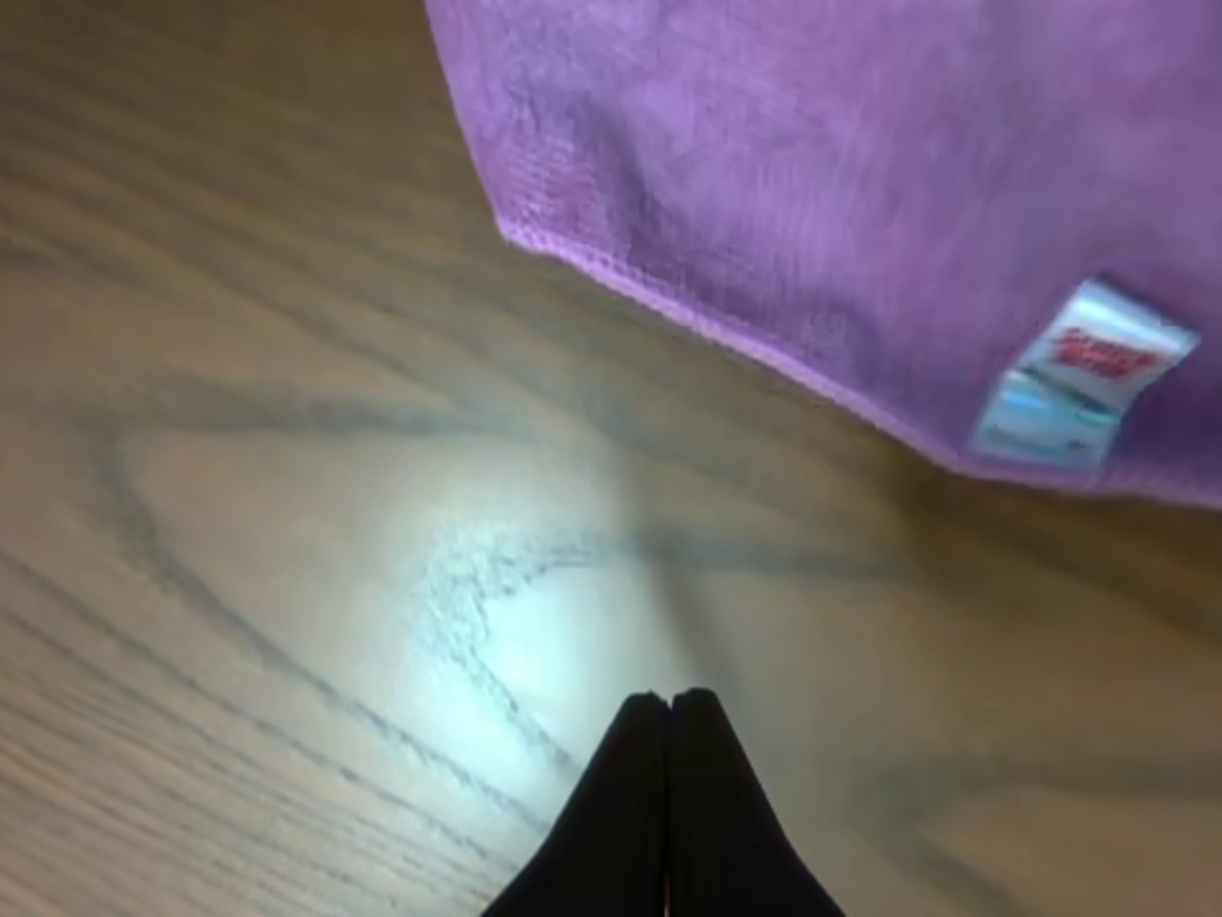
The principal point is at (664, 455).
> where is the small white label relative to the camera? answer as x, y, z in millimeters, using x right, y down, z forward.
[77, -18, 144]
